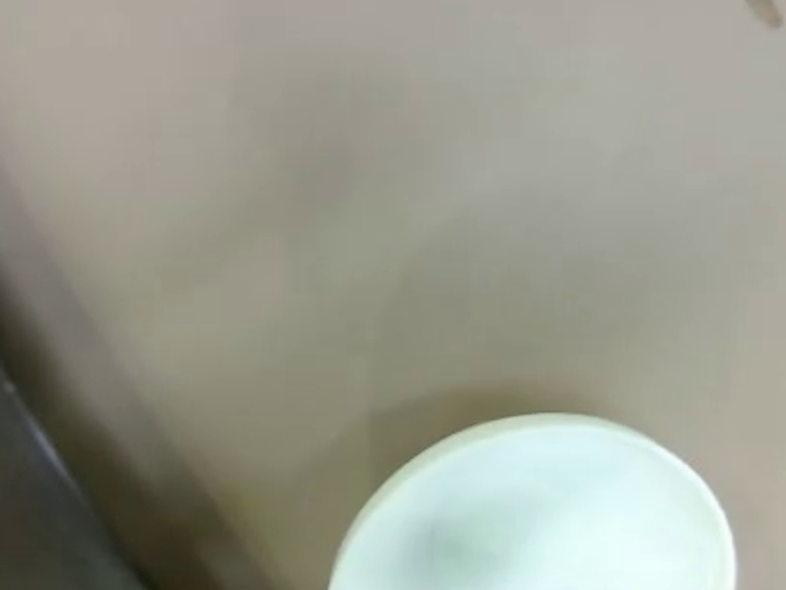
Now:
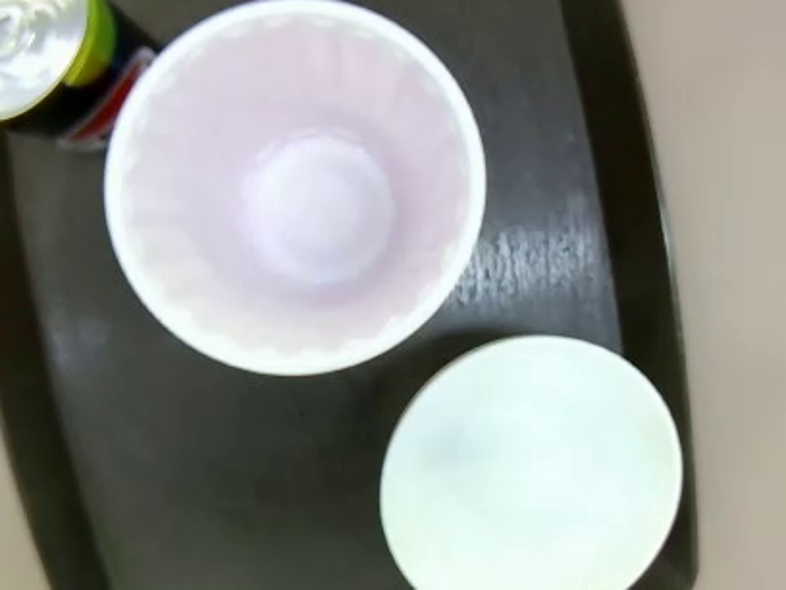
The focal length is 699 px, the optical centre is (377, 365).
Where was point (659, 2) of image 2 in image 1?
[64, 192]
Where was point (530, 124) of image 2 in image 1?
out of view
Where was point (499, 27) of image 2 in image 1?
out of view
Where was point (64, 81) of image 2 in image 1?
out of view
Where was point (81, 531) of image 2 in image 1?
out of view
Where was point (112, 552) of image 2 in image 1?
out of view
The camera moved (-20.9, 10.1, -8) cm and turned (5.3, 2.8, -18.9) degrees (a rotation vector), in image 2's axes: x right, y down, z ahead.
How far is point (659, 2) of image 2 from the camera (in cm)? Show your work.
In image 1: (64, 192)
Lens distortion: too large to triangulate
Depth by eye ≈ 26.8 cm
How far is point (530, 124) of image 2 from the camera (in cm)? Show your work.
In image 1: out of view, so can't triangulate
Depth by eye ≈ 27.4 cm
